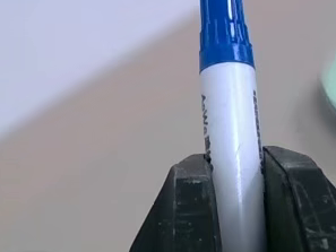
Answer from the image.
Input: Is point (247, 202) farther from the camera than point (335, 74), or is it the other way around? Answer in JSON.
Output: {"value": "point (335, 74)"}
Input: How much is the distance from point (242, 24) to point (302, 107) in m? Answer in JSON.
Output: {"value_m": 0.316}
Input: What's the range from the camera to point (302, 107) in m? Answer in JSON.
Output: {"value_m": 0.405}
